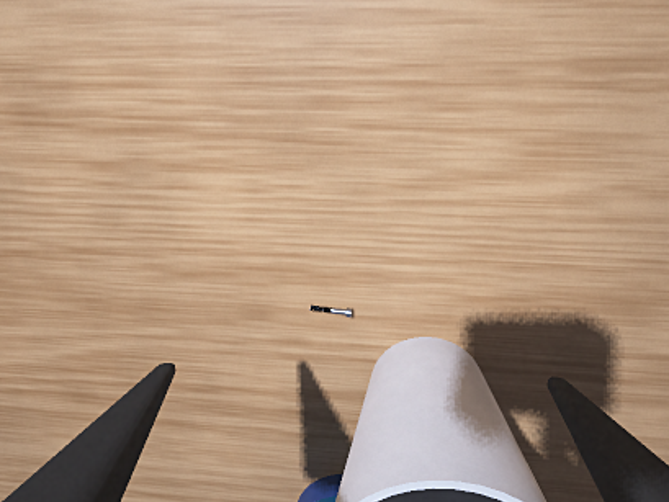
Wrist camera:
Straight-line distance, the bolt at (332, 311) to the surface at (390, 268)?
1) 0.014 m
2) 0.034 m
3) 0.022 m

2

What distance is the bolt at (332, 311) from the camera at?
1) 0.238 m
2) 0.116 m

1

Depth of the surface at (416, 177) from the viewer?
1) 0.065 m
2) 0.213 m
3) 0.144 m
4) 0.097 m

2

